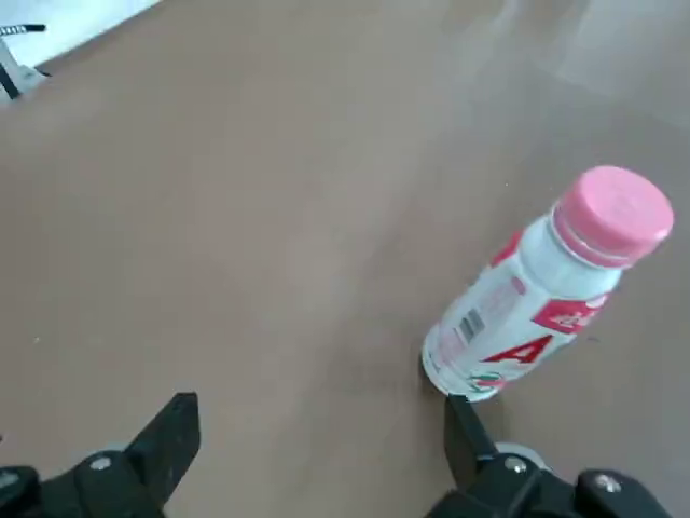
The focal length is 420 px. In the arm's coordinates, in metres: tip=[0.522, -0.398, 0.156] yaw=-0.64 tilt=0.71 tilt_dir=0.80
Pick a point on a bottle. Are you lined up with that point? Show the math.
Bottle: at (556, 272)
Where the gripper would land if lowered vertically: (313, 461)
Offset right in the image ≈ 0.101 m
Offset up in the image ≈ 0.058 m
Image right, in the arm's axes = (cos(yaw), sin(yaw)) = (cos(-0.64), sin(-0.64)) = (0.802, -0.597)
Image up, in the arm's axes = (-sin(yaw), cos(yaw)) = (0.597, 0.802)
Move = offset right × image right + offset up × image up = 0.101 × (0.802, -0.597) + 0.058 × (0.597, 0.802) = (0.116, -0.014) m
New position = tip + move = (0.522, -0.398) + (0.116, -0.014) = (0.638, -0.412) m
Length of the move = √(0.116² + (-0.014)²) = 0.117 m
Lined up (within 0.02 m)? 0.117 ≥ 0.02, so no
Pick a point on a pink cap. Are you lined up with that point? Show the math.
Pink cap: at (611, 218)
Where the gripper would land if lowered vertically: (313, 461)
Offset right in the image ≈ 0.108 m
Offset up in the image ≈ 0.063 m
Image right, in the arm's axes = (cos(yaw), sin(yaw)) = (cos(-0.64), sin(-0.64)) = (0.802, -0.597)
Image up, in the arm's axes = (-sin(yaw), cos(yaw)) = (0.597, 0.802)
Move = offset right × image right + offset up × image up = 0.108 × (0.802, -0.597) + 0.063 × (0.597, 0.802) = (0.124, -0.014) m
New position = tip + move = (0.522, -0.398) + (0.124, -0.014) = (0.646, -0.412) m
Length of the move = √(0.124² + (-0.014)²) = 0.125 m
Lined up (within 0.02 m)? 0.125 ≥ 0.02, so no
